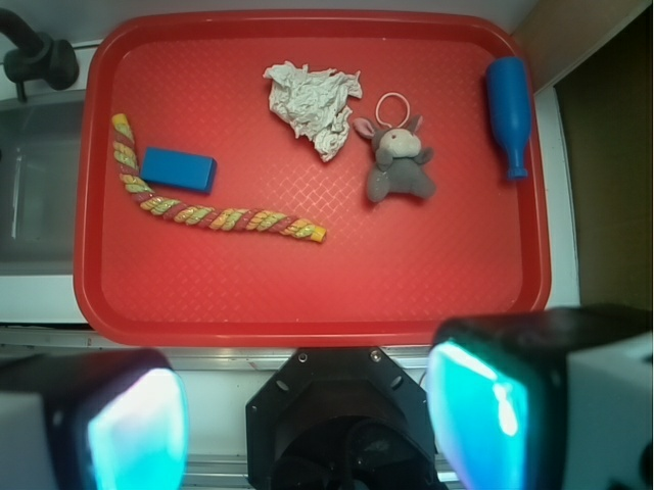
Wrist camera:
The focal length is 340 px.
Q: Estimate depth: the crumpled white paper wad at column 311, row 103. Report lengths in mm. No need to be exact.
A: I'd say 272 millimetres.
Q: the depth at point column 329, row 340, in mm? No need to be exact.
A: I'd say 269 millimetres.
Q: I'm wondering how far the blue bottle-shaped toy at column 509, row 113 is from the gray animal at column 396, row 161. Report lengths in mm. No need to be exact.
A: Straight line: 109 millimetres.
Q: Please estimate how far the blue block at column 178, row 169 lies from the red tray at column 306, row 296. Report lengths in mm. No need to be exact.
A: 151 millimetres
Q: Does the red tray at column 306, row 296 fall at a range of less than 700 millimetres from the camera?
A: yes
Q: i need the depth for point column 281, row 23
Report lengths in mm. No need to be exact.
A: It's roughly 287 millimetres from the lens.
